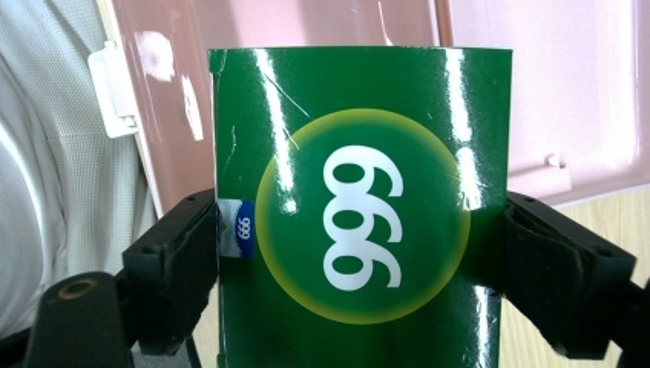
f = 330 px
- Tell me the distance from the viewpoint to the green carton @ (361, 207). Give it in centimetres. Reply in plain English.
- From the lens, the green carton @ (361, 207) is about 7.9cm away.
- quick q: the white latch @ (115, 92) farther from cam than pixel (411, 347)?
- yep
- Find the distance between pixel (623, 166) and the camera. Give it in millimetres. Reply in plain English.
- Pixel (623, 166) appears at a camera distance of 325mm.
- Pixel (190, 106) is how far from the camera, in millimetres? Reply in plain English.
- The depth of pixel (190, 106) is 286mm.
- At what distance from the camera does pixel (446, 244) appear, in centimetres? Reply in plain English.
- From the lens, pixel (446, 244) is about 7.9cm away.
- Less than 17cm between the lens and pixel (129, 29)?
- nope
